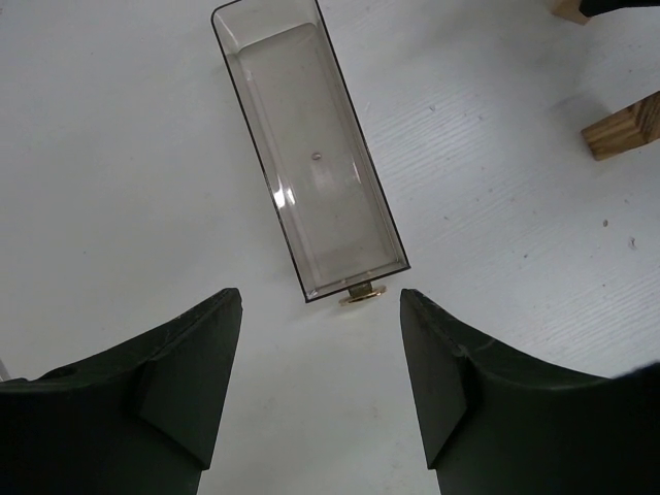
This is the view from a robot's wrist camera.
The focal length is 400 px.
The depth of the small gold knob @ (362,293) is 31.2cm.
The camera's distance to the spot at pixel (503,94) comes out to 33.7cm.
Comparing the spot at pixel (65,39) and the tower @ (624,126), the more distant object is the spot at pixel (65,39).
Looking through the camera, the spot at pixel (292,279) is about 35.3cm away.
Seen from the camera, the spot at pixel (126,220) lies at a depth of 36.1cm.
